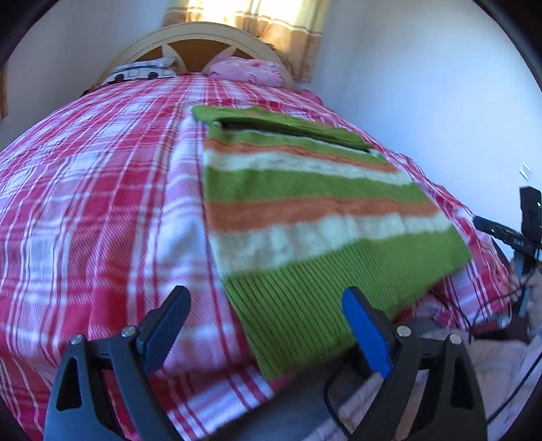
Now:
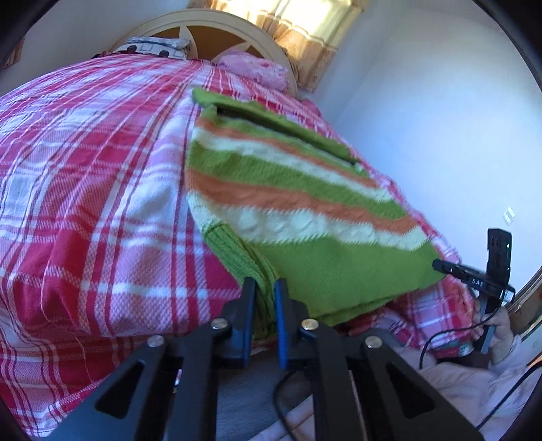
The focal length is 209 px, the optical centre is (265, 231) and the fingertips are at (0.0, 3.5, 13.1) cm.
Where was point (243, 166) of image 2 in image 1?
[262, 182]
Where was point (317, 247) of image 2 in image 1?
[352, 252]
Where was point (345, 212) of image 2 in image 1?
[370, 207]
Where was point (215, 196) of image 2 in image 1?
[241, 223]
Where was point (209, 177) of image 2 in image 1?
[230, 204]
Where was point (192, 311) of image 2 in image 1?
[242, 343]
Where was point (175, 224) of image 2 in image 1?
[208, 259]
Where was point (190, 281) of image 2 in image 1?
[234, 314]
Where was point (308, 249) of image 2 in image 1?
[343, 257]
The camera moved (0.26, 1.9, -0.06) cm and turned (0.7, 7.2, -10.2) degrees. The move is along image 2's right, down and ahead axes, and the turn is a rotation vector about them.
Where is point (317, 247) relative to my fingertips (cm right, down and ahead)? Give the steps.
In image 1: (352, 252)
Lens distortion: too large to triangulate
Depth ≈ 18.1 cm
Right of the camera = (x - centre x) * depth / focal length = (317 - 265) * 18.1 / 209 = 4.5 cm
Down from the camera = (y - centre y) * depth / focal length = (247 - 231) * 18.1 / 209 = 1.4 cm
Offset = (right, down, depth) - fingertips = (4.5, 1.4, 18.1) - (0.0, 3.5, 13.1) = (4.5, -2.1, 5.0) cm
Is that point where the fingertips would close? no
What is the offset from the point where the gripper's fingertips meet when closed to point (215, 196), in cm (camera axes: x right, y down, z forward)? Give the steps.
In image 1: (241, 223)
Lens distortion: small
Corrected for the turn = (241, 223) rotated by (-0.7, -7.2, 10.2) degrees = (216, 219)
Parallax in y = 219 - 196 = 23 px
Pixels from centre = 219 - 231 = -12 px
Depth = (focal length * move down - pixels from centre * move ahead) / parallax = (209 * 1.9 - (-12) * (-0.06)) / 23 = (397.1 - 0.72) / 23 = 396.38 / 23 = 17.2 cm
Right of the camera = (x - centre x) * depth / focal length = (215 - 265) * 17.2 / 209 = -4.1 cm
Down from the camera = (y - centre y) * depth / focal length = (196 - 231) * 17.2 / 209 = -2.9 cm
Offset = (right, down, depth) - fingertips = (-4.1, -2.9, 17.2) - (0.0, 3.5, 13.1) = (-4.1, -6.4, 4.1) cm
Is that point where the fingertips would close? no
